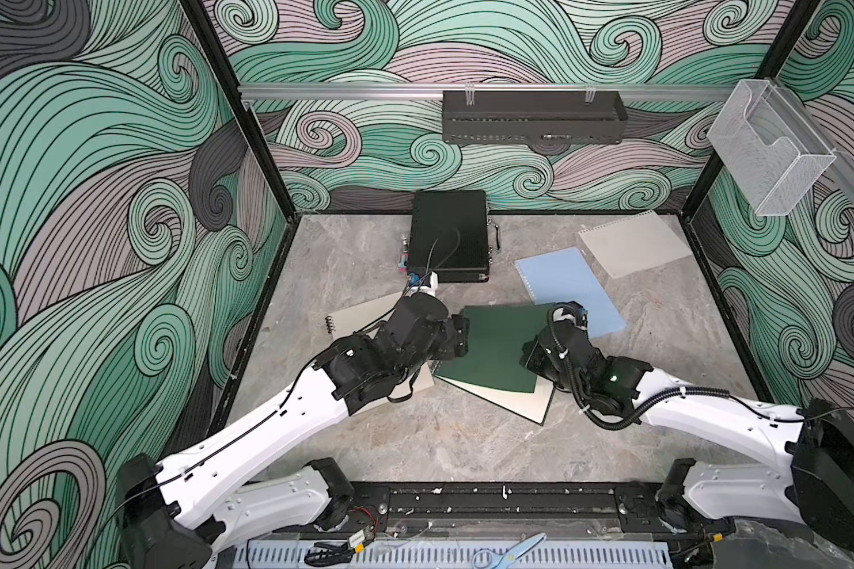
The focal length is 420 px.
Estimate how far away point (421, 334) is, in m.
0.544
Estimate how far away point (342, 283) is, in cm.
108.3
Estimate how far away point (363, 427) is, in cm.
84.8
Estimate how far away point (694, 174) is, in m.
1.176
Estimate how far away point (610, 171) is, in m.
1.176
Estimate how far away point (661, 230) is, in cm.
121.0
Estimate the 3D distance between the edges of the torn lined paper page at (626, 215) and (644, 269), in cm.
18.8
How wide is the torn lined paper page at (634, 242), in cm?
25.4
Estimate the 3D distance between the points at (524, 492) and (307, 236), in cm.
84.9
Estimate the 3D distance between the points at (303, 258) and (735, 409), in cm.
101.1
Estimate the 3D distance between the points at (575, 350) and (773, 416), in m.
0.236
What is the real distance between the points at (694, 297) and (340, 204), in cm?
101.4
